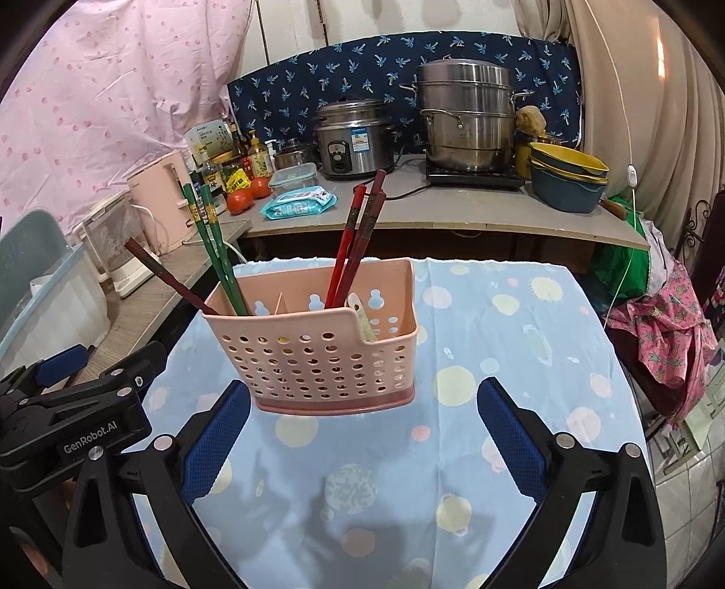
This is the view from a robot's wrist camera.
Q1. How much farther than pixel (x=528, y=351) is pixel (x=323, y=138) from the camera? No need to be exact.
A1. 0.45 metres.

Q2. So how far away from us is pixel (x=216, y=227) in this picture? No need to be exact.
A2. 0.23 metres.

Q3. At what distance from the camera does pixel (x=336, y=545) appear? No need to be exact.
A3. 0.18 metres.

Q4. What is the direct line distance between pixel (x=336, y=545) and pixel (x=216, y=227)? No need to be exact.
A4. 0.32 metres.

